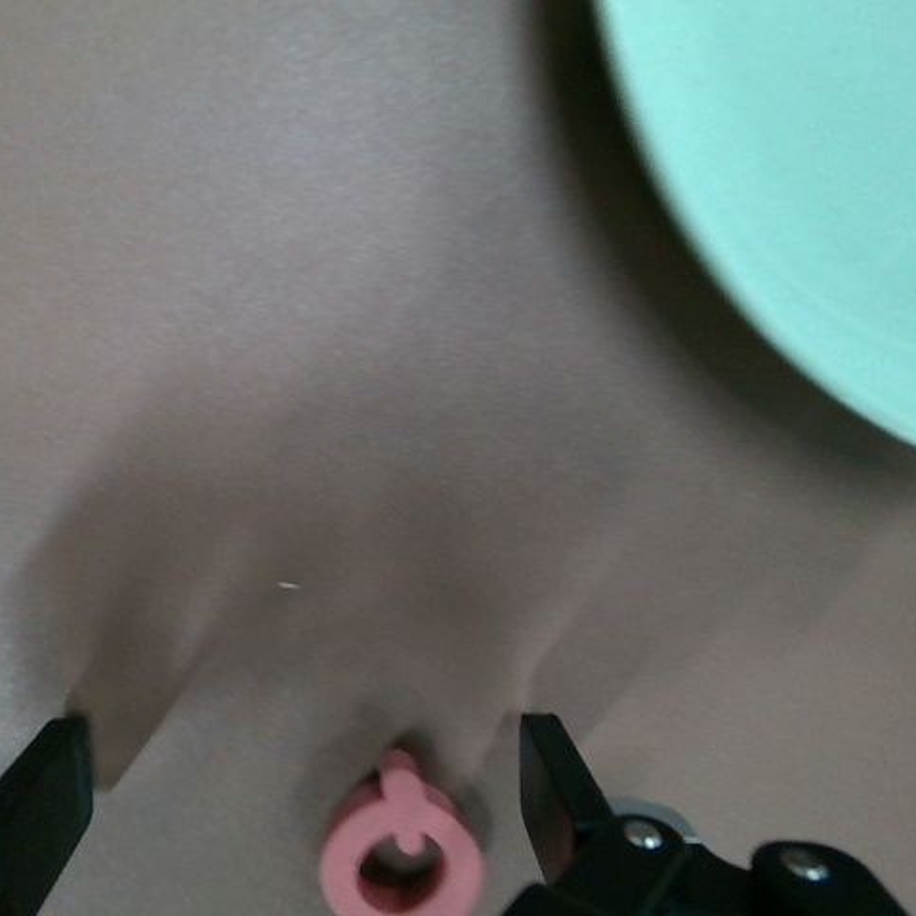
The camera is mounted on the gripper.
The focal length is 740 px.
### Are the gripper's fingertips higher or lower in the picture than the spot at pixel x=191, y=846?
Higher

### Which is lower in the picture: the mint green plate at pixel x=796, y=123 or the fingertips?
The fingertips

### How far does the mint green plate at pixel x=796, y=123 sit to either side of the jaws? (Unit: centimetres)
9.1 cm to the right

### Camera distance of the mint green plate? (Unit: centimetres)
Approximately 13.2 cm

